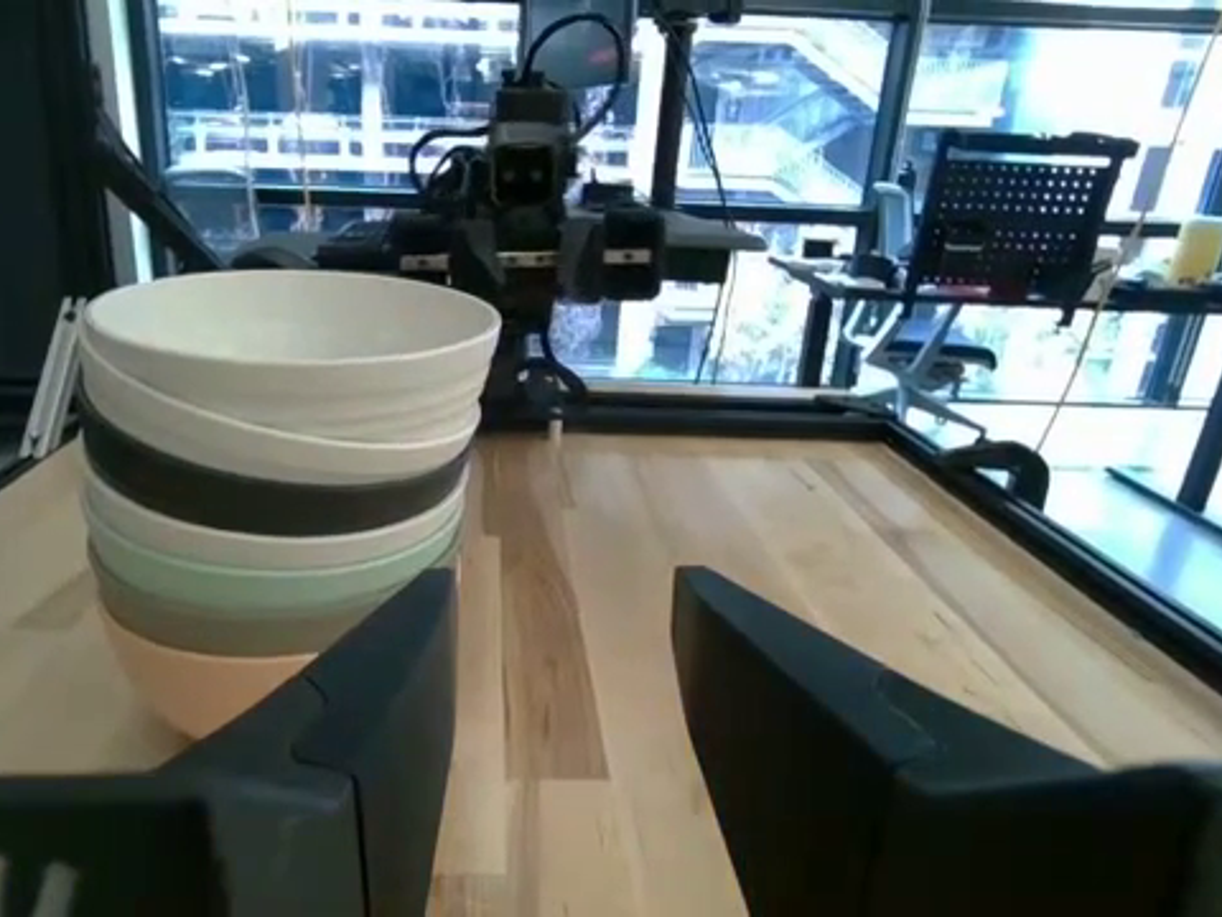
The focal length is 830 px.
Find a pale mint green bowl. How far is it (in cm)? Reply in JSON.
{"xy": [222, 587], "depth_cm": 27.8}
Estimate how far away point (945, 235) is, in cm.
225.9
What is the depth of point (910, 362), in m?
3.481
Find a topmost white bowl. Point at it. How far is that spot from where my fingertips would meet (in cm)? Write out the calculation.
Where the fingertips would meet: pixel (577, 602), depth ~ 10.9 cm
Topmost white bowl: pixel (388, 373), depth ~ 25.7 cm
Forward = object depth - fingertip depth = 25.7 - 10.9 = 14.8 cm
Right of the fingertips ~ -4.4 cm
Down from the fingertips ~ -4.5 cm
Distance = sqrt(forward**2 + right**2 + down**2) = sqrt(14.8**2 + (-4.4)**2 + (-4.5)**2) = 16.1 cm
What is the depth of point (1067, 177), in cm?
218.9
